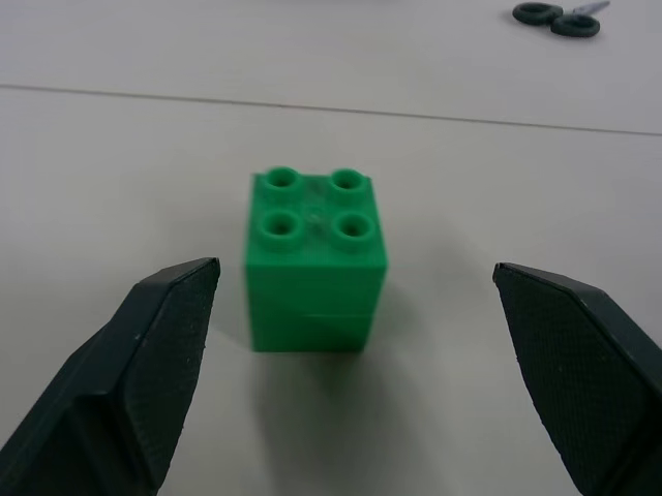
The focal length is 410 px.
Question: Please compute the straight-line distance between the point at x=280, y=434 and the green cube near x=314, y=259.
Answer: 1.8 inches.

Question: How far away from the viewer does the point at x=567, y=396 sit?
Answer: 2.8 inches.

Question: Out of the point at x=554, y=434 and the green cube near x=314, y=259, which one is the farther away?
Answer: The green cube near x=314, y=259.

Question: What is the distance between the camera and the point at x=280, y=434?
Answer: 4.0 inches.

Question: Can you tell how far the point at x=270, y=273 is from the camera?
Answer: 3.8 inches.

